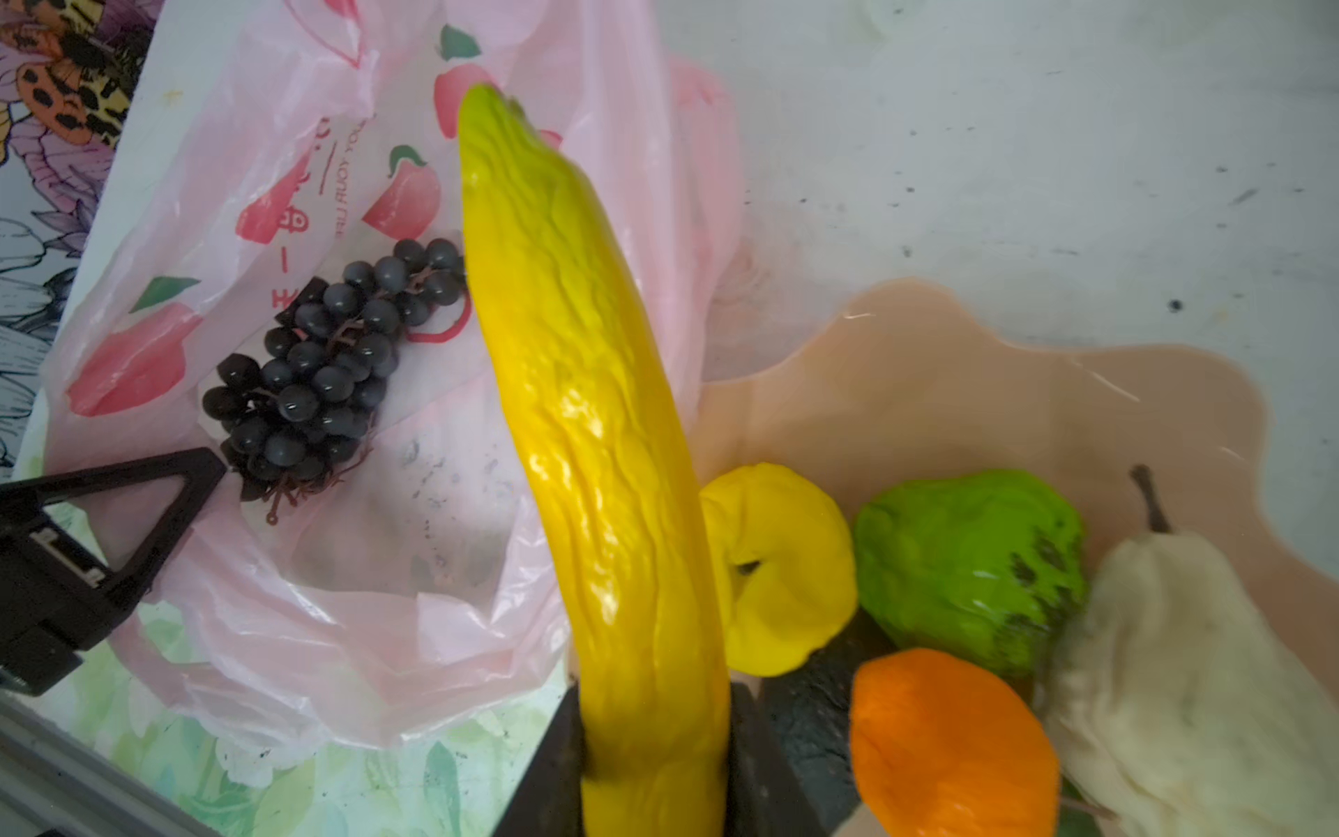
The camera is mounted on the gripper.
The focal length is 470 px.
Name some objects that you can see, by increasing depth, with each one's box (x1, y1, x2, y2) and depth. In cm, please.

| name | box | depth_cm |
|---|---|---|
| yellow fruit | [460, 87, 729, 837] | 6.7 |
| orange fruit | [850, 649, 1060, 837] | 12.4 |
| yellow fruit | [701, 463, 858, 677] | 15.0 |
| dark green avocado | [759, 608, 896, 834] | 17.0 |
| black grape bunch | [202, 239, 467, 525] | 25.3 |

